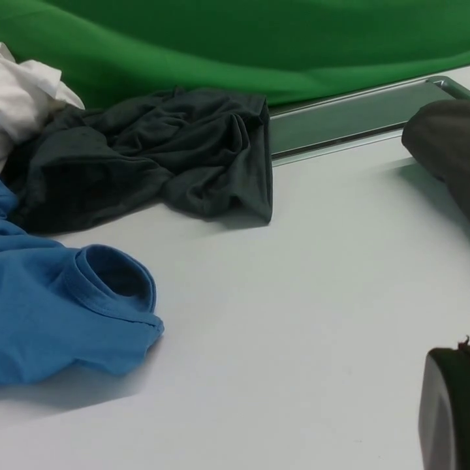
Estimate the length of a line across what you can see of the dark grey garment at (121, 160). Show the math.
Physical size ≈ 23.9 cm
Edge pixels: (5, 167), (270, 153)
Size in the image = √((270 − 5)² + (167 − 153)²) = 265 px
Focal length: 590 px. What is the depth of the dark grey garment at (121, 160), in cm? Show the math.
Distance = focal length × physical size / size in the image = 590 × 23.9 / 265 = 53.2 cm
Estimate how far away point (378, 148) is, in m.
0.54
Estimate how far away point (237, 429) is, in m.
0.31
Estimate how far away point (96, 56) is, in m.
0.58
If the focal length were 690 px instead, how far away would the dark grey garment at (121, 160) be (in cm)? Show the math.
Distance = focal length × physical size / size in the image = 690 × 23.9 / 265 = 62.2 cm
